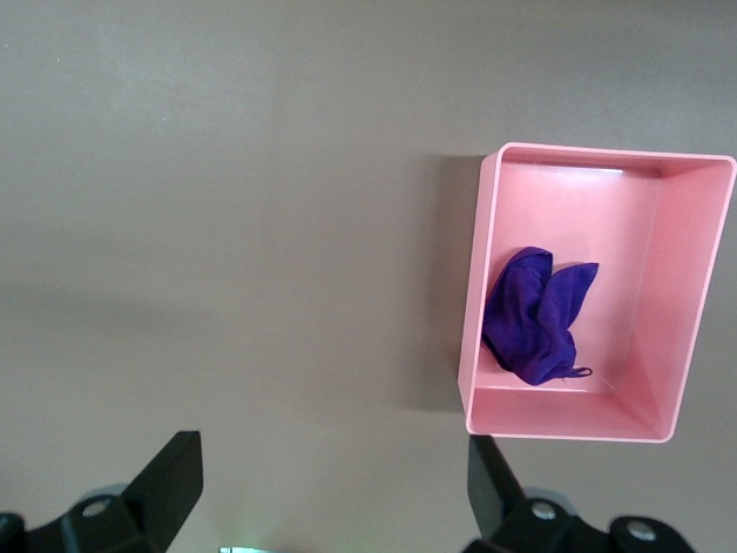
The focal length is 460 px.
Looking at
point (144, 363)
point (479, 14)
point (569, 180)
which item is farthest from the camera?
point (144, 363)

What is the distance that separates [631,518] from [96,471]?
0.727 meters

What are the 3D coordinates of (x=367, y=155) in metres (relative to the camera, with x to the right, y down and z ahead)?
(-0.001, -0.142, 0.536)

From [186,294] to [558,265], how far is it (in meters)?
0.471

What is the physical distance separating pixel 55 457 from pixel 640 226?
2.748ft

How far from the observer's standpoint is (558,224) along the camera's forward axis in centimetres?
55.6

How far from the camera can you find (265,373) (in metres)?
0.600

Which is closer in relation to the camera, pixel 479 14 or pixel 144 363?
pixel 479 14

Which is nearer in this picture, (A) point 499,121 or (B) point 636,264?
(A) point 499,121

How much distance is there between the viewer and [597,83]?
1.705 feet

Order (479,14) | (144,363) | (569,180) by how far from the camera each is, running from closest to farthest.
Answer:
(479,14), (569,180), (144,363)

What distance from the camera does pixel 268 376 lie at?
601mm

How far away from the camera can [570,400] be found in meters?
0.587

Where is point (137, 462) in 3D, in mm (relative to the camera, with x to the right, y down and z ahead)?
(-323, 260, 630)

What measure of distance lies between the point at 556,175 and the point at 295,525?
598 millimetres

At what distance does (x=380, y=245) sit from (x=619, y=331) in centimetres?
33.3

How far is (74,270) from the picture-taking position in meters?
0.567

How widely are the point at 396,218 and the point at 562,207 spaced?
204 mm

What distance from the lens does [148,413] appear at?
613 millimetres

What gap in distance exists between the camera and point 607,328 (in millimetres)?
588

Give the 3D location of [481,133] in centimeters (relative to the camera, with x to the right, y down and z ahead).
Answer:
(13.3, -16.8, 53.2)

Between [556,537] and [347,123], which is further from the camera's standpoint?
[347,123]

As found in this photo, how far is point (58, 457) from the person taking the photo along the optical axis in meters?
0.628
